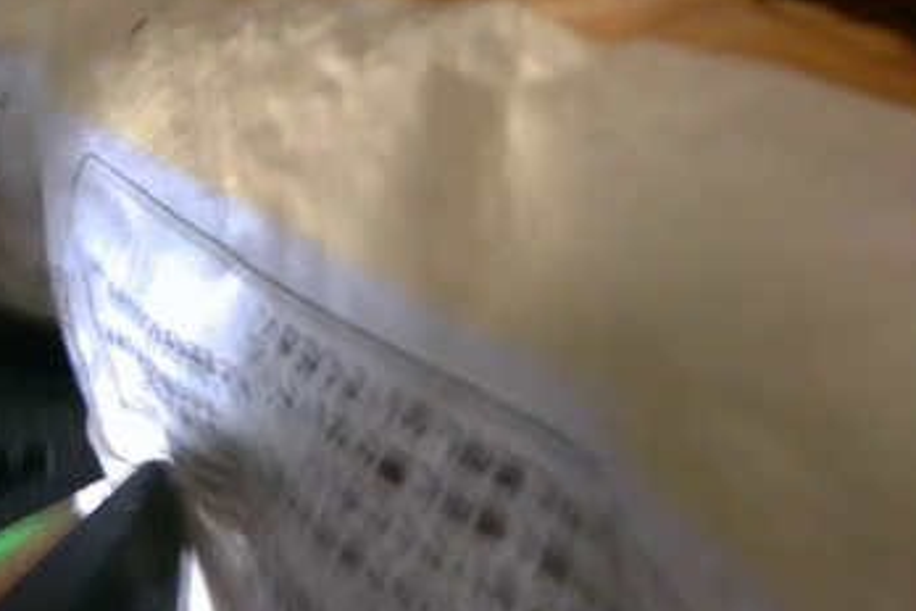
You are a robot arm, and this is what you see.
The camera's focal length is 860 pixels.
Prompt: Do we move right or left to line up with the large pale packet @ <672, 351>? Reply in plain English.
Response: For alignment with the large pale packet @ <672, 351>, the direction of travel is right.

